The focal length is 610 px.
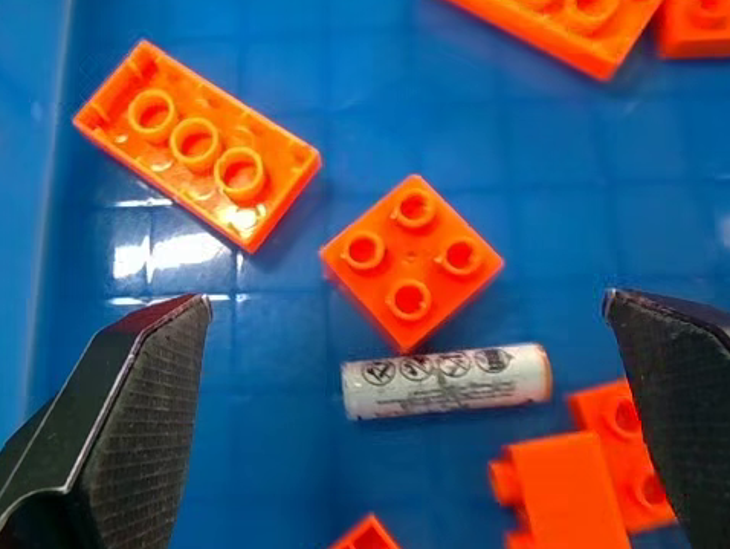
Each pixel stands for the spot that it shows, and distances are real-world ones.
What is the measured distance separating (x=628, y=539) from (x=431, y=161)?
0.10 meters

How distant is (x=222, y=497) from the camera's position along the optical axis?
14.0cm

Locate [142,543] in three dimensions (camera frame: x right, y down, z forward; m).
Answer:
(-0.026, 0.032, 0.069)

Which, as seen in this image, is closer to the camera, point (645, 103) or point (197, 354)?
point (197, 354)

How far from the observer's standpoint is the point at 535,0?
0.17 m

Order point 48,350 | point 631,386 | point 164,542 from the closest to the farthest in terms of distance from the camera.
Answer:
1. point 164,542
2. point 631,386
3. point 48,350

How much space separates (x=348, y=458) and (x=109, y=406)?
0.09 meters

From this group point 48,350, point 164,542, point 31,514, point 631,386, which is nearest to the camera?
point 31,514

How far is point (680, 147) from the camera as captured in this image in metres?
0.17

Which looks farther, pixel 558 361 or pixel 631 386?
pixel 558 361

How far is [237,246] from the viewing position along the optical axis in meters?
0.16

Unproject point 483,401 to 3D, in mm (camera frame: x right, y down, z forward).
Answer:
(27, 29, 141)

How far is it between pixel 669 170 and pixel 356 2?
0.330 ft

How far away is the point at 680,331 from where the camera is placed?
0.272 ft

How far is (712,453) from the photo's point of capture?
0.254 ft

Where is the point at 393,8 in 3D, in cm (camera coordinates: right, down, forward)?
(0.8, -7.9, 17.9)

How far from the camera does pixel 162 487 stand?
0.08 metres

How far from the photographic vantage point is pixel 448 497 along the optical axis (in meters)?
0.14

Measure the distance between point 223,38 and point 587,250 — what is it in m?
0.12

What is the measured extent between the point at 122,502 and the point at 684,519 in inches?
2.85

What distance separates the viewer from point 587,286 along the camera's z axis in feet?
0.52

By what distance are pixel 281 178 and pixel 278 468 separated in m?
0.07

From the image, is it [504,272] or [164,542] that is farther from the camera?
[504,272]
